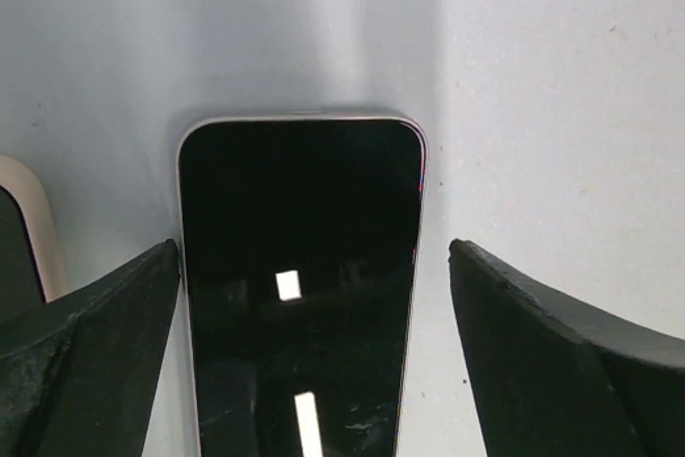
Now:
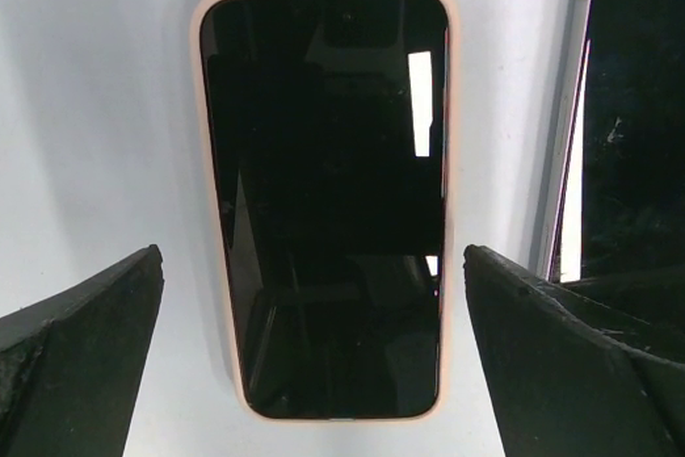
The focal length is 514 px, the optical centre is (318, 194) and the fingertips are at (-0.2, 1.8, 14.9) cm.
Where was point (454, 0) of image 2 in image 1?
[37, 176]
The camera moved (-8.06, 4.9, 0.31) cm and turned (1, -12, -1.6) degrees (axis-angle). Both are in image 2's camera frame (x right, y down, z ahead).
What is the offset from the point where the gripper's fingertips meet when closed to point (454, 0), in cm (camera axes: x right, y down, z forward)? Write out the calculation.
In image 1: (37, 176)
Lens distortion: small
Without the rotation = (37, 176) rotated by (-1, 12, 1.6) degrees = (165, 180)
Parallax in x = 165 - 454 = -289 px
Pixels from centre = 165 - 318 = -153 px
Depth = (focal length × move right - pixels from centre × move ahead) / parallax = (514 × (-8.06) - (-153) × 0.31) / (-289) = (-4142.84 - (-47.43)) / (-289) = -4095.41 / (-289) = 14.2 cm
Right of the camera = (x - centre x) × depth / focal length = (454 - 318) × 14.2 / 514 = 3.8 cm
Down from the camera = (y - centre y) × depth / focal length = (0 - 194) × 14.2 / 514 = -5.4 cm
Offset = (right, down, depth) - fingertips = (3.8, -5.4, 14.2) - (-0.2, 1.8, 14.9) = (4.0, -7.2, -0.7) cm
Between the fingers? no
